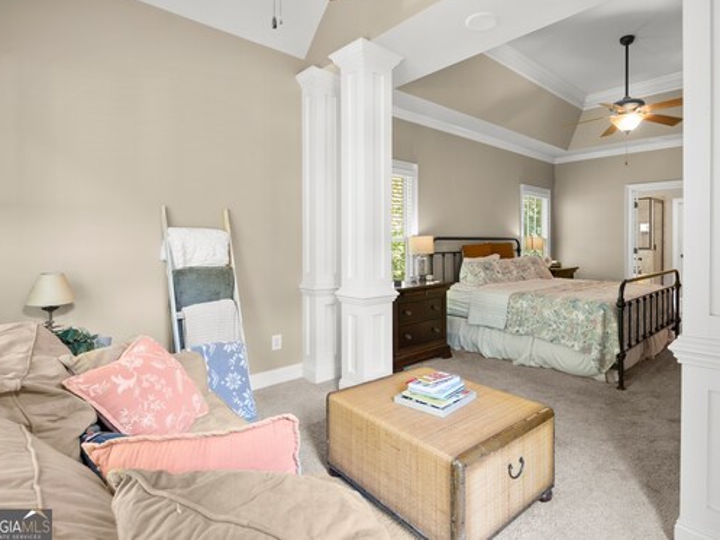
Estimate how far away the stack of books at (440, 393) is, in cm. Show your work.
Endpoints: (406, 382), (470, 402)
True span ≈ 32.1 cm
Apparent span = √((470 − 406)² + (402 − 382)²) = 67 px
Focal length ≈ 430 px
Distance from the camera = focal length × true span ÷ apparent span = 430 × 32.1 ÷ 67 = 206.0 cm
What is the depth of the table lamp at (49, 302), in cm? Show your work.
Endpoints: (62, 273), (32, 308)
True span ≈ 27.2 cm
Apparent span = √((62 − 32)² + (308 − 273)²) = 46 px
Distance from the camera = focal length × true span ÷ apparent span = 430 × 27.2 ÷ 46 = 254.3 cm
